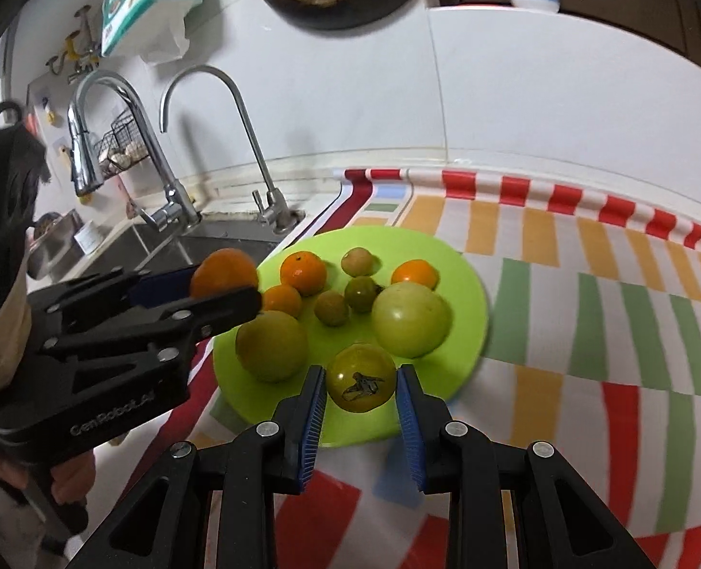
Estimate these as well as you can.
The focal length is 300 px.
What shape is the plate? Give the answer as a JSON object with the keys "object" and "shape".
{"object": "plate", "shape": "round"}
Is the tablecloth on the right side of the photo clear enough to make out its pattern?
Yes, clear enough
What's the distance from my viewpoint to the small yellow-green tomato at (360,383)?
0.109 metres
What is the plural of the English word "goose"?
Geese
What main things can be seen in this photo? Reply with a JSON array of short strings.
["robot grippers", "green plate", "round fruits or tomatoes", "striped tablecloth", "faucets", "sink", "white wall"]
